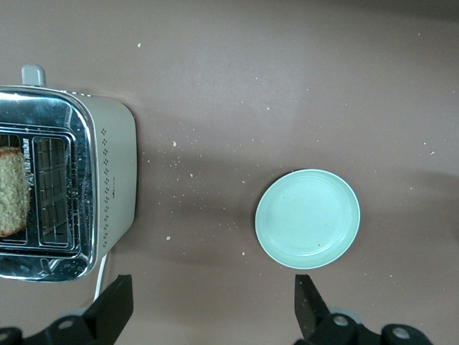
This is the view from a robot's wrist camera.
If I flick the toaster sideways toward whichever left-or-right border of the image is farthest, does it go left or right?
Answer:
Right.
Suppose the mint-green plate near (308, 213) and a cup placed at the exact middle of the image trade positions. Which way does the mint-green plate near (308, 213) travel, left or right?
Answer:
Left.
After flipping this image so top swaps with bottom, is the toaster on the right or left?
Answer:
Left.
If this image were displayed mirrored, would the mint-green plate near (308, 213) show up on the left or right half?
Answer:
Left.
